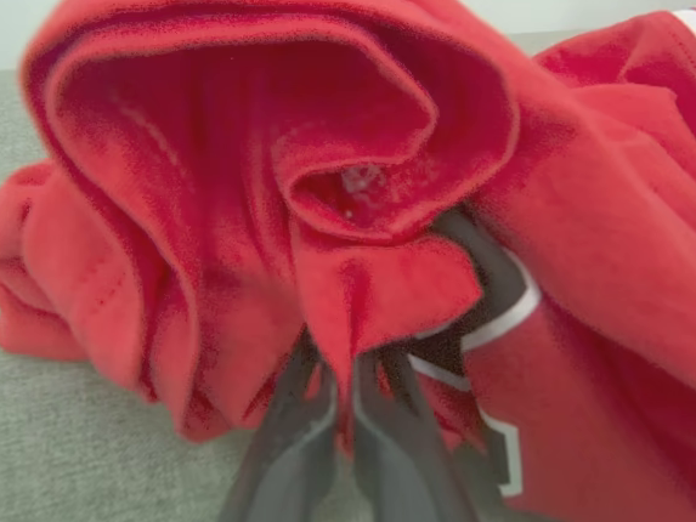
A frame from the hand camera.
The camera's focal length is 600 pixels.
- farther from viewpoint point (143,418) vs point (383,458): point (143,418)
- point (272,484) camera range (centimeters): 7
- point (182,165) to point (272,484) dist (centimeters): 5
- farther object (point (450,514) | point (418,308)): point (418,308)
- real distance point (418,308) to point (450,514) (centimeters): 3
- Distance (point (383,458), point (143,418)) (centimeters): 8
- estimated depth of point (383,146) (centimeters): 9
